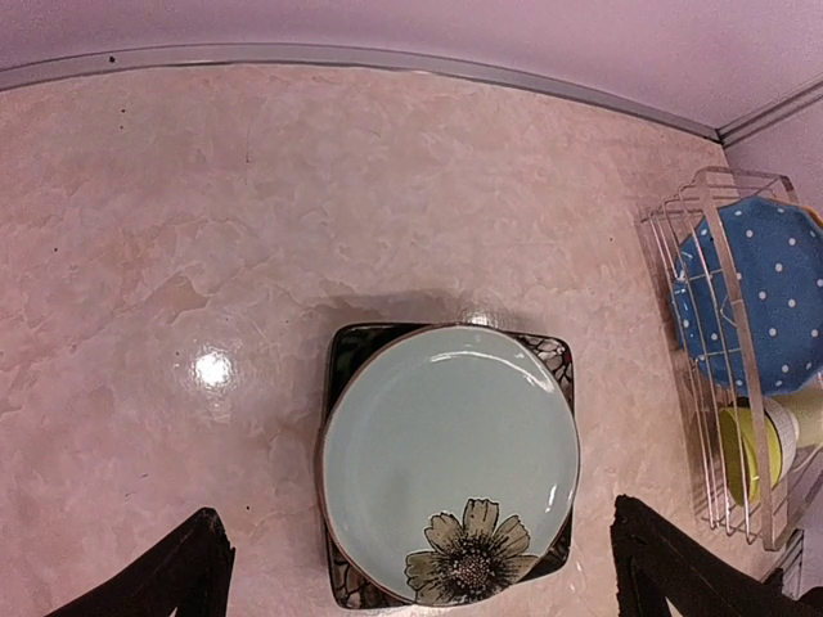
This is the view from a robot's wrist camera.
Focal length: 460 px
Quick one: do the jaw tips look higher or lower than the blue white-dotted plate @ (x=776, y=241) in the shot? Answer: Lower.
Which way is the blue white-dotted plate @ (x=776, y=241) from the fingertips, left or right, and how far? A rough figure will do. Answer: Right by 0.35 m.
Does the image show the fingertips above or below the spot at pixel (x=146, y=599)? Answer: Above.
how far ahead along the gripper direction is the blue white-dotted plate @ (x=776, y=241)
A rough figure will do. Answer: Approx. 0.27 m.
